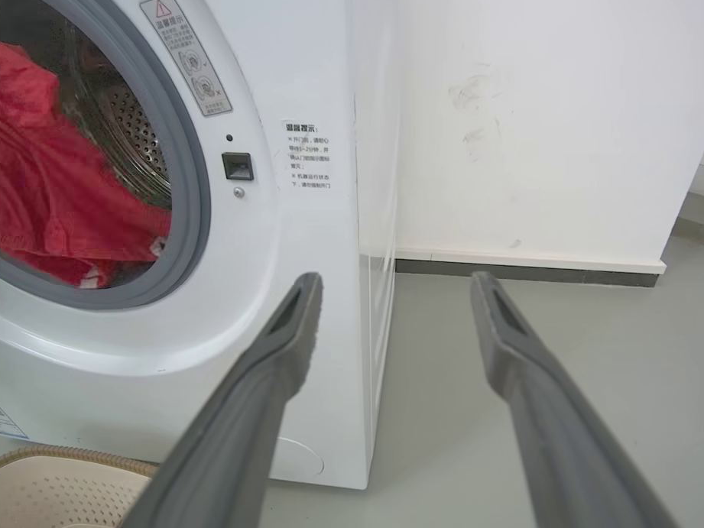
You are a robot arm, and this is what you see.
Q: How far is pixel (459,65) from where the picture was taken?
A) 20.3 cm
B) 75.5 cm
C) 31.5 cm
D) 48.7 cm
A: B
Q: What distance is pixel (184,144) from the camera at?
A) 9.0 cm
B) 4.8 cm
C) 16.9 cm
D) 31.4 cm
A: D
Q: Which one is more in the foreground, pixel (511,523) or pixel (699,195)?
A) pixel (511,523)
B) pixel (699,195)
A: A
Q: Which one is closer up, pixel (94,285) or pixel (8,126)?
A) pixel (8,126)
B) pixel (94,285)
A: A
